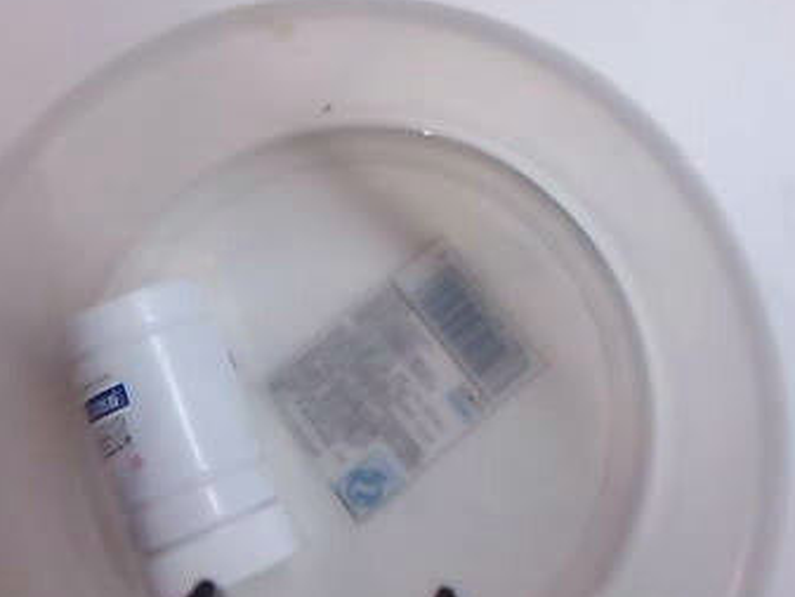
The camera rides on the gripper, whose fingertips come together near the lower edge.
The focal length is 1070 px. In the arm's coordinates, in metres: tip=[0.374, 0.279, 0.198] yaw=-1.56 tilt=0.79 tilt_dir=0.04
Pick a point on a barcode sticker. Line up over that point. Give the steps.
Barcode sticker: pixel (392, 385)
Going straight down, the gripper lands at: (408, 491)
Offset right in the picture ≈ -0.005 m
Offset up in the picture ≈ 0.024 m
Picture right, in the arm's axes = (cos(yaw), sin(yaw)) = (cos(-1.56), sin(-1.56)) = (0.011, -1.000)
Picture up, in the arm's axes = (-sin(yaw), cos(yaw)) = (1.000, 0.011)
Move = offset right * picture right + offset up * picture up = -0.005 * (0.011, -1.000) + 0.024 * (1.000, 0.011) = (0.024, 0.005) m
Goal = tip + move = (0.374, 0.279) + (0.024, 0.005) = (0.398, 0.284) m
Length of the move = sqrt(0.024^2 + 0.005^2) = 0.025 m
Already lined up (within 0.02 m)? 0.025 >= 0.02, so no
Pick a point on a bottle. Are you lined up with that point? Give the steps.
Bottle: pixel (156, 381)
Going straight down, the gripper lands at: (408, 491)
Offset right in the picture ≈ -0.053 m
Offset up in the picture ≈ 0.023 m
Picture right, in the arm's axes = (cos(yaw), sin(yaw)) = (cos(-1.56), sin(-1.56)) = (0.011, -1.000)
Picture up, in the arm's axes = (-sin(yaw), cos(yaw)) = (1.000, 0.011)
Move = offset right * picture right + offset up * picture up = -0.053 * (0.011, -1.000) + 0.023 * (1.000, 0.011) = (0.022, 0.053) m
Goal = tip + move = (0.374, 0.279) + (0.022, 0.053) = (0.396, 0.332) m
Length of the move = sqrt(0.022^2 + 0.053^2) = 0.057 m
Lined up (within 0.02 m)? 0.057 >= 0.02, so no
